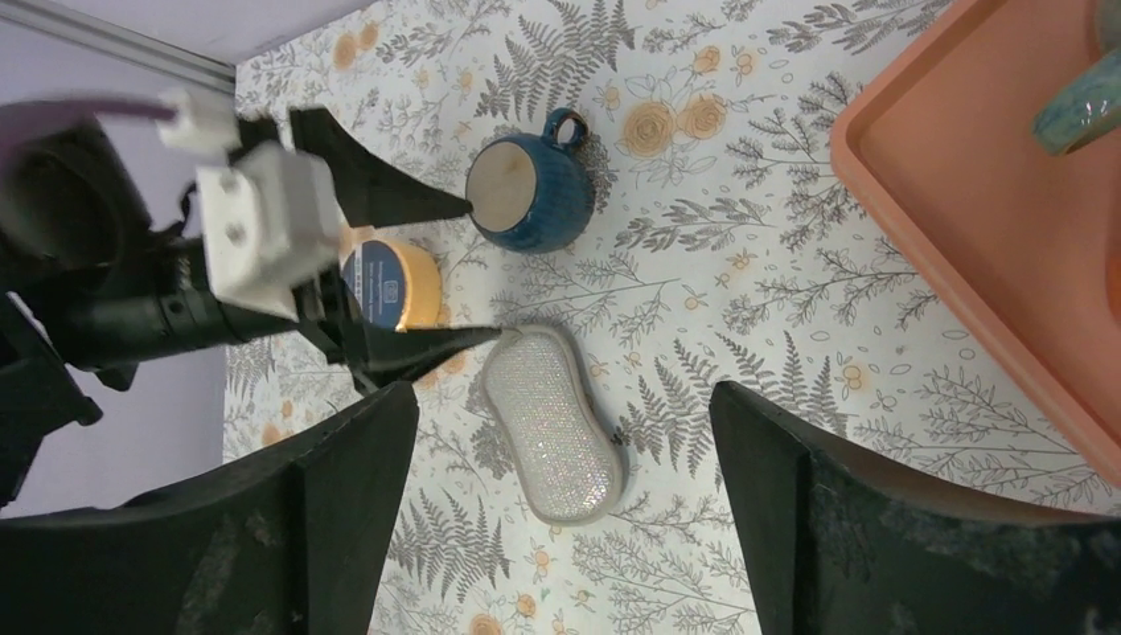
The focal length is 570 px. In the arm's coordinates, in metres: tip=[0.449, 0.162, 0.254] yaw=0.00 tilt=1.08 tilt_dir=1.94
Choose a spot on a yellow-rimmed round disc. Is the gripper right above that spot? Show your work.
Yellow-rimmed round disc: pixel (389, 283)
Where the gripper would land: (792, 382)
Offset right in the image ~ -0.322 m
Offset up in the image ~ 0.087 m
Image right, in the arm's axes = (cos(yaw), sin(yaw)) = (cos(0.00), sin(0.00)) = (1.000, 0.000)
Image up, in the arm's axes = (-sin(yaw), cos(yaw)) = (0.000, 1.000)
Move = offset right * image right + offset up * image up = -0.322 * (1.000, 0.000) + 0.087 * (0.000, 1.000) = (-0.322, 0.087) m
New position = tip + move = (0.449, 0.162) + (-0.322, 0.087) = (0.127, 0.249) m
Length of the move = sqrt((-0.322)**2 + 0.087**2) = 0.334 m
Lined up (within 0.02 m)? 0.334 >= 0.02, so no
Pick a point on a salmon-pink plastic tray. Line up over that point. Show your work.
Salmon-pink plastic tray: pixel (952, 238)
Where the gripper would land: (792, 382)
Offset right in the image ~ 0.086 m
Offset up in the image ~ 0.072 m
Image right, in the arm's axes = (cos(yaw), sin(yaw)) = (cos(0.00), sin(0.00)) = (1.000, 0.000)
Image up, in the arm's axes = (-sin(yaw), cos(yaw)) = (0.000, 1.000)
Move = offset right * image right + offset up * image up = 0.086 * (1.000, 0.000) + 0.072 * (0.000, 1.000) = (0.086, 0.072) m
New position = tip + move = (0.449, 0.162) + (0.086, 0.072) = (0.535, 0.234) m
Length of the move = sqrt(0.086**2 + 0.072**2) = 0.112 m
Already lined up (within 0.02 m)? 0.112 >= 0.02, so no
